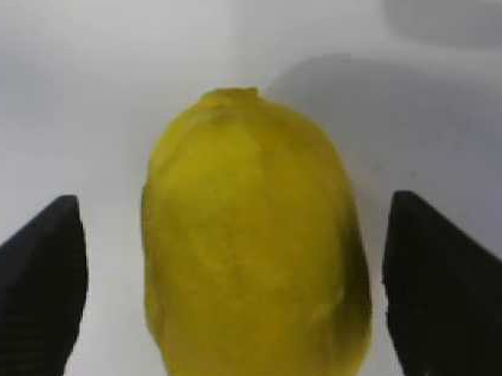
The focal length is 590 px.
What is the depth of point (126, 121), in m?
0.16
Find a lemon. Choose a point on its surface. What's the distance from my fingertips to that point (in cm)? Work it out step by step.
Where the fingertips would meet: at (233, 233), depth: about 12.1 cm
Lemon: at (258, 304), depth: about 10.4 cm
Forward = object depth - fingertip depth = 10.4 - 12.1 = -1.7 cm
Right of the fingertips: about 0.5 cm
Down from the fingertips: about 0.9 cm
Distance = sqrt(forward^2 + right^2 + down^2) = sqrt((-1.7)^2 + 0.5^2 + 0.9^2) = 2.0 cm
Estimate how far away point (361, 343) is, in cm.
11.5
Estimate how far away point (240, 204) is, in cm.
10.8
